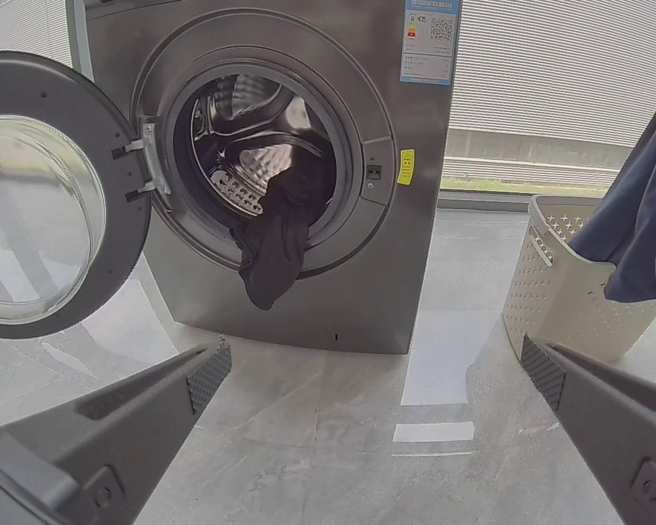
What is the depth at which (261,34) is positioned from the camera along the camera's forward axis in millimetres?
331

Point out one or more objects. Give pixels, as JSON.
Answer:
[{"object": "round glass door", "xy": [11, 197]}]

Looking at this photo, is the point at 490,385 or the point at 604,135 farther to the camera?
the point at 604,135

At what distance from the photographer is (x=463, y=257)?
0.99 metres

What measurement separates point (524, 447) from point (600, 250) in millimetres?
413

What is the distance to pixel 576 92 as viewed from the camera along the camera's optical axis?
2.869ft

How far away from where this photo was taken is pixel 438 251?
1021mm

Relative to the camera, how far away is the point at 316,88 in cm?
37.1

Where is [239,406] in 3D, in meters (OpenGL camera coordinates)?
(-0.188, -0.309, -0.649)

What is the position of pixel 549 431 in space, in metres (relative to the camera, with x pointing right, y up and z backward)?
(0.436, -0.381, -0.531)

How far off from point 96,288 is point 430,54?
2.135 ft

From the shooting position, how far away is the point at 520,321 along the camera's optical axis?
66.0 centimetres

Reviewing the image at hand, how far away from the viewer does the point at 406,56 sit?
312 mm

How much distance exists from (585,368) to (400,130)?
1.229ft

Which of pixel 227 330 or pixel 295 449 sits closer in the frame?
pixel 295 449

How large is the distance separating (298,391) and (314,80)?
0.61 m

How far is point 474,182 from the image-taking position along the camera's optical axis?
1.21 m

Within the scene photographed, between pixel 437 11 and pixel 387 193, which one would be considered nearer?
pixel 437 11
